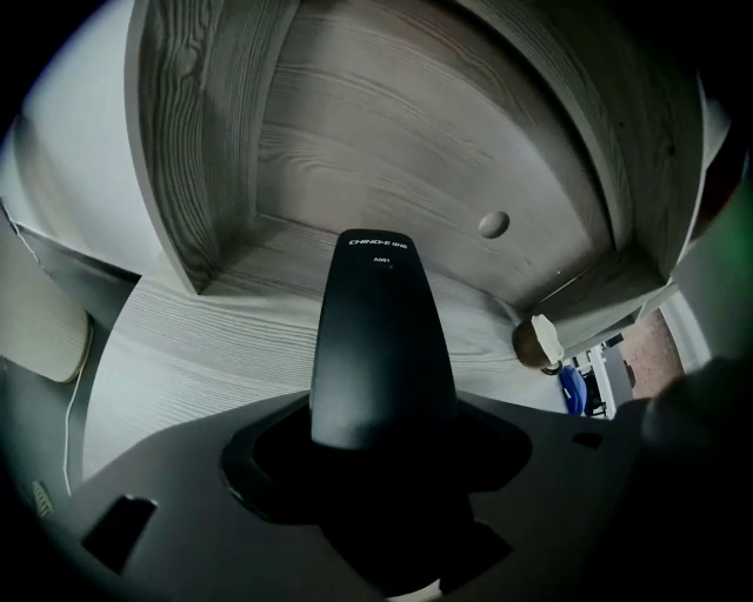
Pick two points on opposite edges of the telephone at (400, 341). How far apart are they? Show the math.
Actual span ≈ 7.4 cm
Endpoints: (317, 341), (445, 341)
Span in pixels = 445 − 317 = 128 px
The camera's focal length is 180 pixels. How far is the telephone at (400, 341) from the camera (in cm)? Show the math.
Distance from the camera = focal length × actual span / span in pixels = 180 × 7.4 / 128 = 10.4 cm
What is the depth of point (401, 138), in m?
0.136
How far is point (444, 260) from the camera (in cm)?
27.3
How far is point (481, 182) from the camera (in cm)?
16.8
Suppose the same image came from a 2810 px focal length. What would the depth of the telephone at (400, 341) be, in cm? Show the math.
Distance from the camera = focal length × actual span / span in pixels = 2810 × 7.4 / 128 = 162.5 cm
